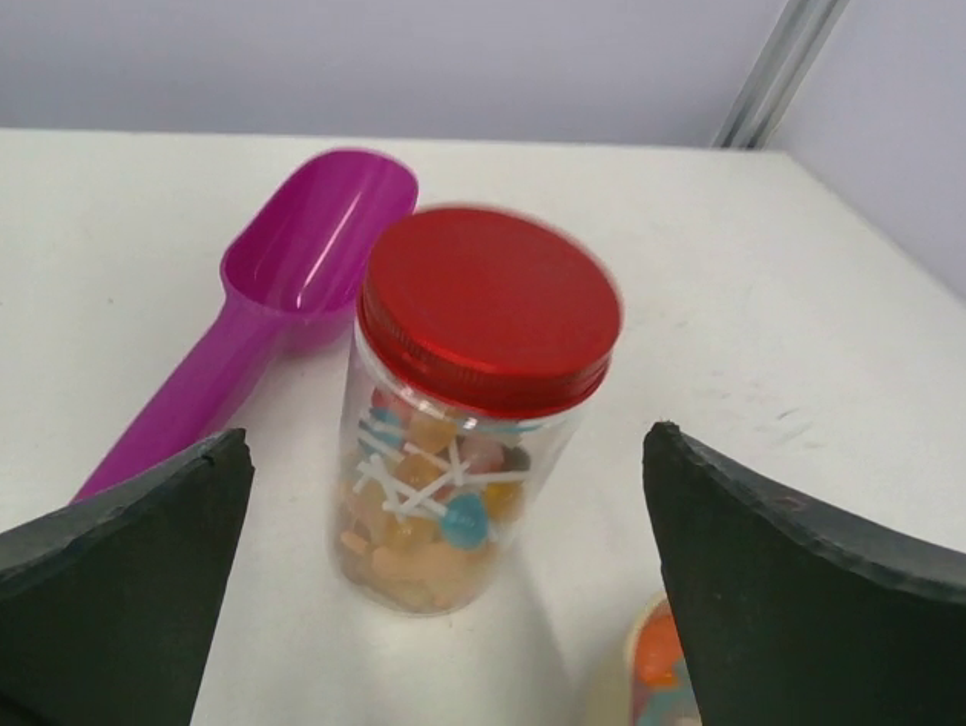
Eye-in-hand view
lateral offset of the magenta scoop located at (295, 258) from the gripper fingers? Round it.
left by 7cm
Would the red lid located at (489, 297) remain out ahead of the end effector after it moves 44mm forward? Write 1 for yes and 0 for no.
0
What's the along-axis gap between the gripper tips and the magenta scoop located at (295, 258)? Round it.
14cm
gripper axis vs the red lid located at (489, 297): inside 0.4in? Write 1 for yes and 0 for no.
0
